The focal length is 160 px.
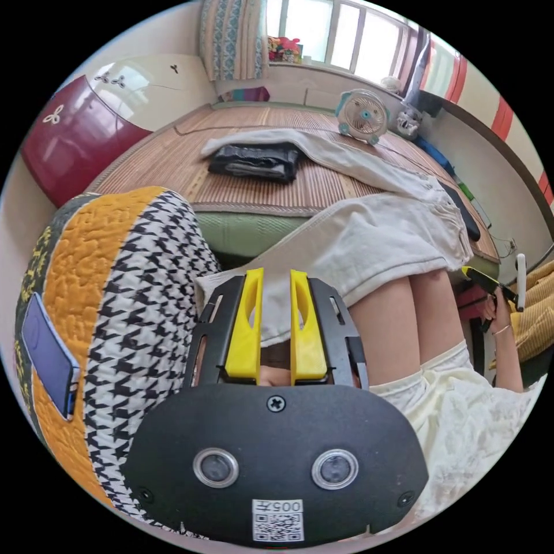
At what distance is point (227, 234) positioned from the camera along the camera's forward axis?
48.0 centimetres

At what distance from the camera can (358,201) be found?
0.51m

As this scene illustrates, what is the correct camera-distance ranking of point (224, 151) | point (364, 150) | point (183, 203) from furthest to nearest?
point (364, 150)
point (224, 151)
point (183, 203)

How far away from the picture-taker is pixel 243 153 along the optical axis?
0.49 m

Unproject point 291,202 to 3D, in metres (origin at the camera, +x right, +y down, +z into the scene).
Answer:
(0.044, -0.261, 0.506)

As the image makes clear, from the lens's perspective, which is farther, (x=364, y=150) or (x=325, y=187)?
(x=364, y=150)

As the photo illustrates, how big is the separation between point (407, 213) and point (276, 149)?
611 millimetres

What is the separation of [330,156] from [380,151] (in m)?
0.66

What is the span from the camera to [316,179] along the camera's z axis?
1.801 ft

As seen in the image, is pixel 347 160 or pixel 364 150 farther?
pixel 364 150

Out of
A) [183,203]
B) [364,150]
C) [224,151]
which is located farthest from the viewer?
[364,150]

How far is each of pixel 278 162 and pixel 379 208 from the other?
0.42 metres

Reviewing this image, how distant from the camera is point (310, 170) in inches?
22.46

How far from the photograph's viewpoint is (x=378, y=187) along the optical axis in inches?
22.77

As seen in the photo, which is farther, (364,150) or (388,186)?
(364,150)

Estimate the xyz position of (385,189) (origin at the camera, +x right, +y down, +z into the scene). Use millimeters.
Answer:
(486, -417, 578)

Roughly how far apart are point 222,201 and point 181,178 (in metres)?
0.28

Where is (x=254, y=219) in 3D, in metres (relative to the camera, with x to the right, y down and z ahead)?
(-0.074, -0.191, 0.477)

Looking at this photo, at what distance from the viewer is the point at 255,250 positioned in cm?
51.5

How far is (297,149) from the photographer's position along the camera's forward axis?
545mm

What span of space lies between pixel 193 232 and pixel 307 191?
0.40m

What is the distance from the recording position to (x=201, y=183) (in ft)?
1.69

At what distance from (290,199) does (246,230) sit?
0.620 feet
